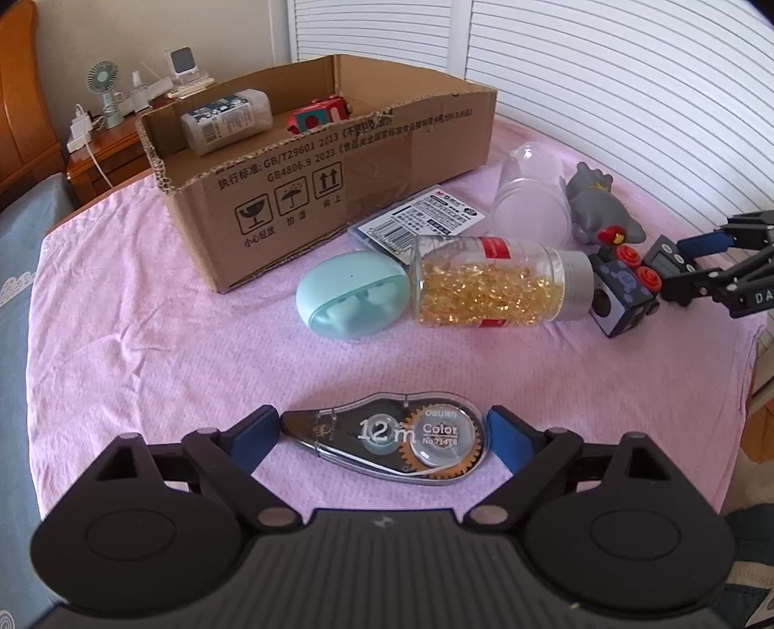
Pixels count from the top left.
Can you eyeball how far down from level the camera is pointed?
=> 51 degrees
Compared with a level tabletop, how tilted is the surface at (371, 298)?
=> 40 degrees
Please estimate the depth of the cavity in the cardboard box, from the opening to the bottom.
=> 6 centimetres
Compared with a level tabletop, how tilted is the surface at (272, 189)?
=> 89 degrees
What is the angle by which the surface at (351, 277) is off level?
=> 3 degrees
